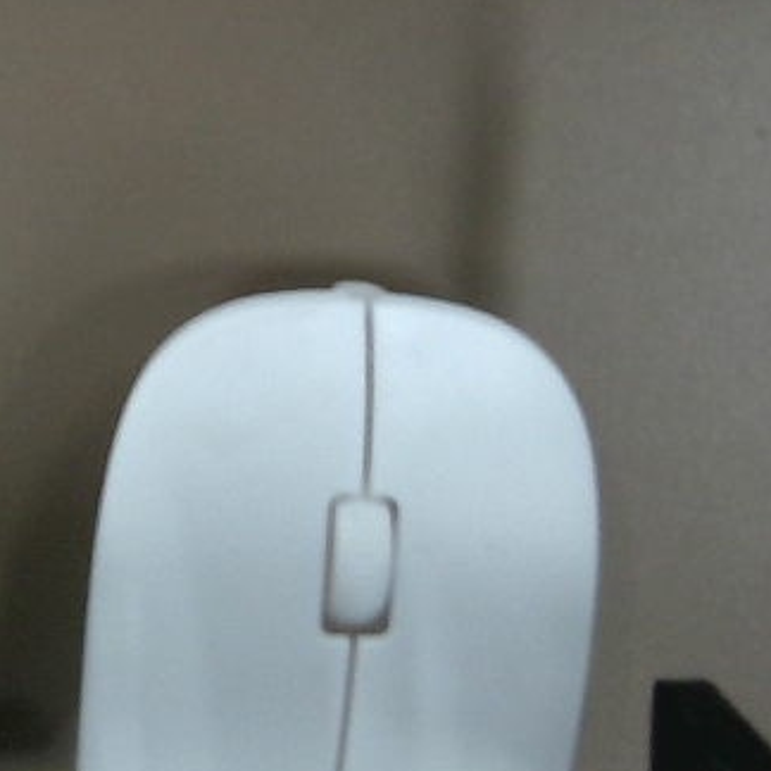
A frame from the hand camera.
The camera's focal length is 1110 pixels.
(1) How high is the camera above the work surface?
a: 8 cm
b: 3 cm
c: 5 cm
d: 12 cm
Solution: d
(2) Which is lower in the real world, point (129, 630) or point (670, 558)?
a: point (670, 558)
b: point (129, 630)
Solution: a
